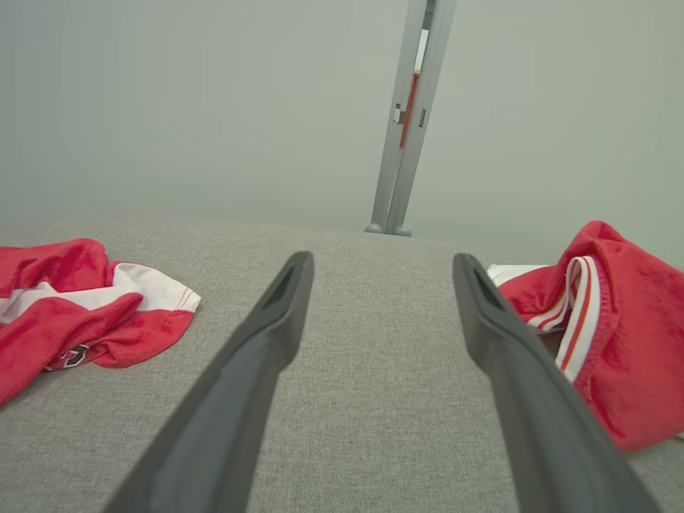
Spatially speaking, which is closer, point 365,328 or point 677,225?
point 365,328

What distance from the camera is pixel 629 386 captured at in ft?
0.666

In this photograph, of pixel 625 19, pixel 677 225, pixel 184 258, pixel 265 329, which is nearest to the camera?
pixel 265 329

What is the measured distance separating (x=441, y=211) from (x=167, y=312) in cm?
63.5

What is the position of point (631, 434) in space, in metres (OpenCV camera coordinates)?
(0.177, 0.110, 0.197)

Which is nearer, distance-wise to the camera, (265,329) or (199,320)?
(265,329)

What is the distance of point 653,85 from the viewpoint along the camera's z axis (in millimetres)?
652

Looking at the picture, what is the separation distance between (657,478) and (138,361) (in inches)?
13.53

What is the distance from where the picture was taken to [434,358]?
266mm

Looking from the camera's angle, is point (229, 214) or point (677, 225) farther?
point (677, 225)

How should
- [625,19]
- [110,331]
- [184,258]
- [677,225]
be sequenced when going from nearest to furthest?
[110,331] < [184,258] < [625,19] < [677,225]

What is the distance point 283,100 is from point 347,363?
1.791ft

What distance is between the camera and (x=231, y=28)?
579 mm

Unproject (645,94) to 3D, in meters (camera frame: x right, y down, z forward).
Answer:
(0.647, -0.346, 0.662)

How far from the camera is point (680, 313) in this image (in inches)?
8.35

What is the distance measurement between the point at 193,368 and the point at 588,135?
0.857m

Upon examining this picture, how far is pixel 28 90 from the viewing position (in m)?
0.609

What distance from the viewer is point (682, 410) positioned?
0.196 meters

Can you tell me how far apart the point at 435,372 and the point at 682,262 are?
112.7cm

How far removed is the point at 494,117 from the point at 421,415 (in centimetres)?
64.6

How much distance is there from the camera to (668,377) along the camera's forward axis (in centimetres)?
20.3

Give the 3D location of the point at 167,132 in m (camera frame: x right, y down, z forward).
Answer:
(-0.323, -0.233, 0.660)

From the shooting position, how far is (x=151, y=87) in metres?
0.620
